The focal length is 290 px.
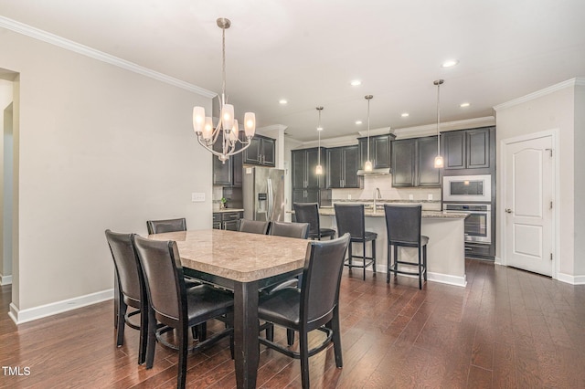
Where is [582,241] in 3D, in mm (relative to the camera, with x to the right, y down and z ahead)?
(3868, 627, 3816)

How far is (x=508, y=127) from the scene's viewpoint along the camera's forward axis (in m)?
4.64

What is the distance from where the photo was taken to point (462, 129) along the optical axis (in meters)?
5.52

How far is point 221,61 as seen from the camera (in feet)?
10.6

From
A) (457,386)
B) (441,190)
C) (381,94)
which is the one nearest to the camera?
(457,386)

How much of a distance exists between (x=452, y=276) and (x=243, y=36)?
3.72 m

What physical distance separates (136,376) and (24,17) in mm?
3035

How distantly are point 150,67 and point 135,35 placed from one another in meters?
0.70

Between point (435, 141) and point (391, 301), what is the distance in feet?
12.5

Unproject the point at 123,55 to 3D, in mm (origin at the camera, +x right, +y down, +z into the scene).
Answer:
(-1826, -1509, 3100)

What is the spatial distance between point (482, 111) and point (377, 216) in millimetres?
3011

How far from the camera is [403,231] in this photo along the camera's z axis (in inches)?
142

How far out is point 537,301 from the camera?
3.12 meters

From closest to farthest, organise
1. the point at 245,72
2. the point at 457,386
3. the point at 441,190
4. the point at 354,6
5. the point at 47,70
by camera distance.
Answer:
the point at 457,386, the point at 354,6, the point at 47,70, the point at 245,72, the point at 441,190

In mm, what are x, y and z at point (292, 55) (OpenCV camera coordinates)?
(-5, -1496, 3072)

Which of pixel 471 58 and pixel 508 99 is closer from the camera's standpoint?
pixel 471 58

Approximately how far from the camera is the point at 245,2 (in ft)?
7.32

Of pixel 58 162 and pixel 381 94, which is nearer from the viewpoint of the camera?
pixel 58 162

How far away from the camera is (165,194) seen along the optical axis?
3701 millimetres

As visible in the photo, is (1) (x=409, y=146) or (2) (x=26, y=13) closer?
(2) (x=26, y=13)

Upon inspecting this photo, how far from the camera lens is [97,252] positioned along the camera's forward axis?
309 centimetres

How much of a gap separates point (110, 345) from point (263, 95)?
3.54 metres

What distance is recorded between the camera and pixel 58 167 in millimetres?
2812
